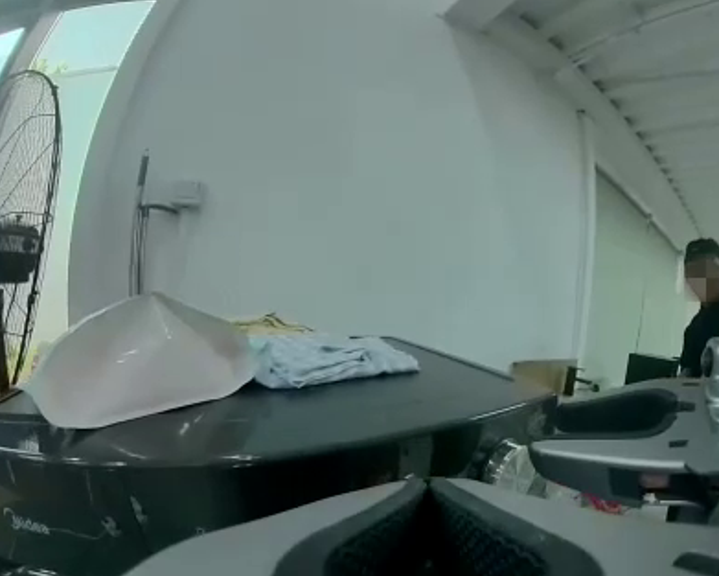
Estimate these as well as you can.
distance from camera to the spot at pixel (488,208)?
44.1 in
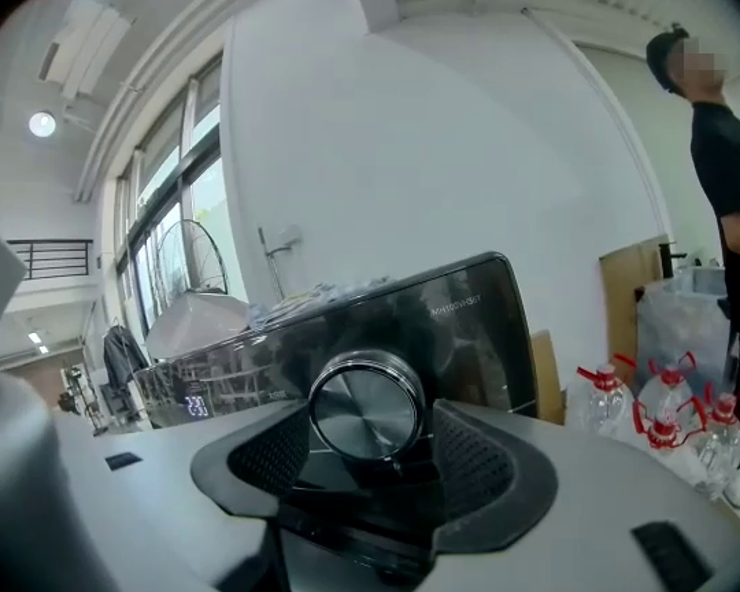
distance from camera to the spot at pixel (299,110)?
33.8 in
